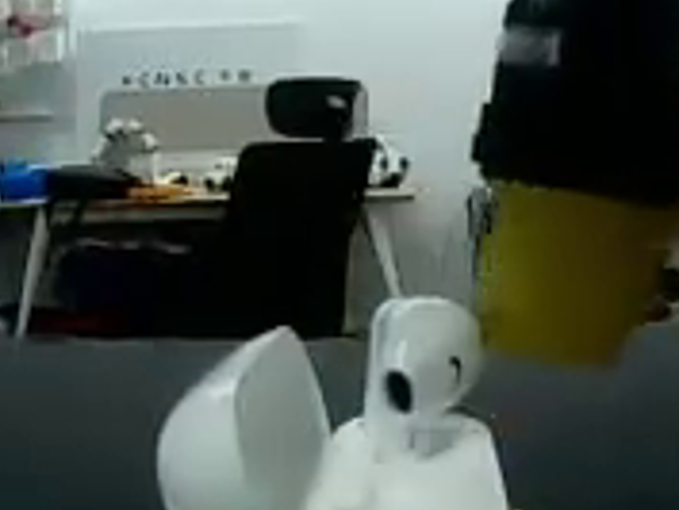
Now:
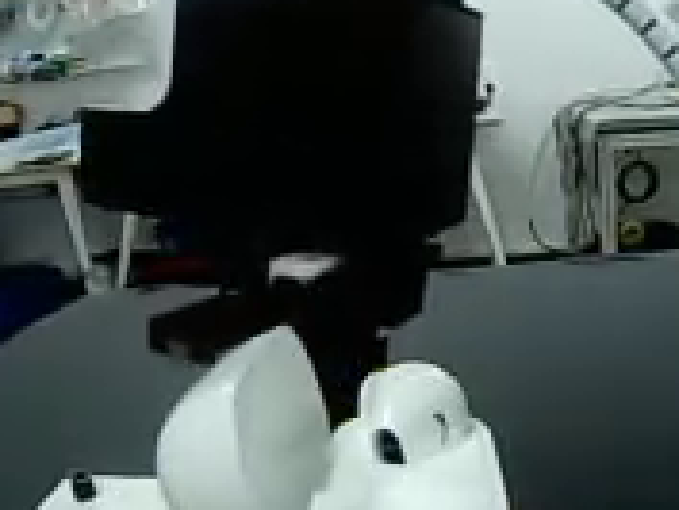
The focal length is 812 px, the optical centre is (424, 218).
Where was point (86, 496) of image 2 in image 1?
out of view
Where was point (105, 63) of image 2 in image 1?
[17, 110]
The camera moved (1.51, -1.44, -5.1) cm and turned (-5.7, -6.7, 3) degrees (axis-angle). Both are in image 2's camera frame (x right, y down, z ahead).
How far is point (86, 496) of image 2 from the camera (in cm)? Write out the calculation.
Same point in image 1: out of view, so can't triangulate
Depth by eye ≈ 32.8 cm
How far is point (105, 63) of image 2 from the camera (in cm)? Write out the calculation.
Same point in image 1: (17, 110)
Lens distortion: too large to triangulate
Depth by eye ≈ 313.5 cm
